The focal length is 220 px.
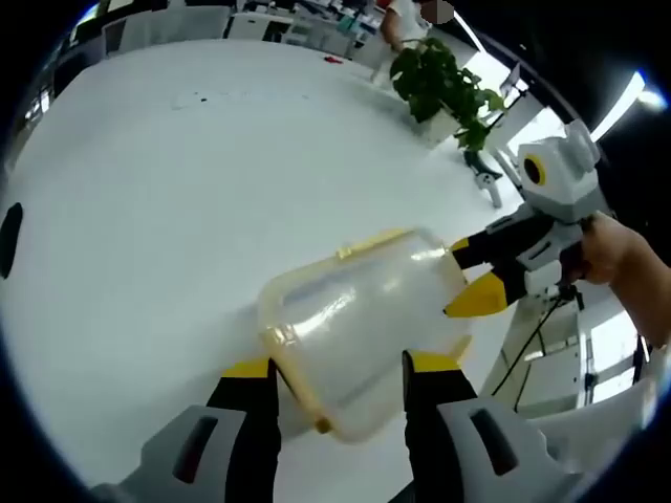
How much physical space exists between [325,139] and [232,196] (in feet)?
0.615

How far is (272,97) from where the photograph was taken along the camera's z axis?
32.0cm

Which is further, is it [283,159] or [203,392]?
[283,159]

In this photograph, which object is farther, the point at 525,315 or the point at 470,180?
the point at 525,315

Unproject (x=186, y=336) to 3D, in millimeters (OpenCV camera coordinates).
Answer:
(-117, 64, 130)

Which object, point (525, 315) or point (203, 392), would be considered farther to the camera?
point (525, 315)

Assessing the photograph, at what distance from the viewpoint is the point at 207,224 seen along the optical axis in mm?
177

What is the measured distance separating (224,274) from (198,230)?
5.0 cm

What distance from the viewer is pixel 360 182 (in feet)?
0.994

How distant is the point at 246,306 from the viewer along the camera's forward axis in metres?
0.165

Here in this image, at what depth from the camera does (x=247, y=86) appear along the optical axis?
1.021ft

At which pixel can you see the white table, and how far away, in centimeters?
(156,190), 16.2 centimeters

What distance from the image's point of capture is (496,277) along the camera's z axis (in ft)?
0.432

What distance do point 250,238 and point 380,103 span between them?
1.947ft

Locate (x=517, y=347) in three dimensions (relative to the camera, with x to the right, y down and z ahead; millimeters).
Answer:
(2023, 1088, 1776)

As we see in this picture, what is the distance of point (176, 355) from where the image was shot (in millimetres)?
119

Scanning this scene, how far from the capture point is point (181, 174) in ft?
0.602

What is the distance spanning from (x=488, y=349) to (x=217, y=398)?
0.373 meters
